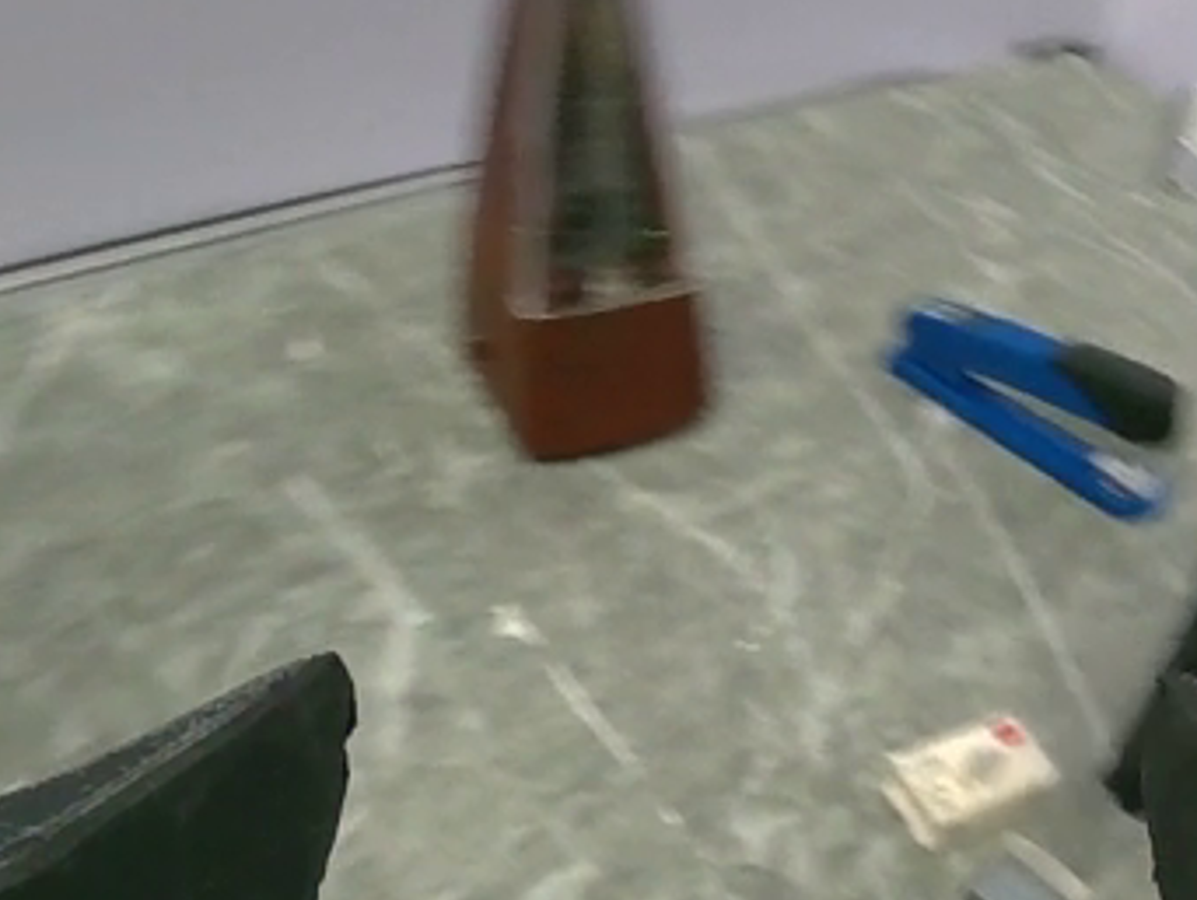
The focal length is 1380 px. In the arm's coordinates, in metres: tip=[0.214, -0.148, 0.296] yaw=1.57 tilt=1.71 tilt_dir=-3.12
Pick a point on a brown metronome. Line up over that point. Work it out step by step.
Brown metronome: pixel (586, 344)
Spot straight below the gripper: below the picture
Error right in the picture ≈ -0.060 m
Error up in the picture ≈ 0.374 m
Picture right, in the arm's axes = (cos(yaw), sin(yaw)) = (cos(1.57), sin(1.57)) = (0.001, 1.000)
Picture up, in the arm's axes = (-sin(yaw), cos(yaw)) = (-1.000, 0.001)
Move = error right × picture right + error up × picture up = -0.060 × (0.001, 1.000) + 0.374 × (-1.000, 0.001) = (-0.374, -0.060) m
Goal = tip + move = (0.214, -0.148) + (-0.374, -0.060) = (-0.160, -0.208) m
Length of the move = √((-0.374)² + (-0.060)²) = 0.379 m
Lined up to begin with (within 0.02 m)? 0.379 ≥ 0.02, so no
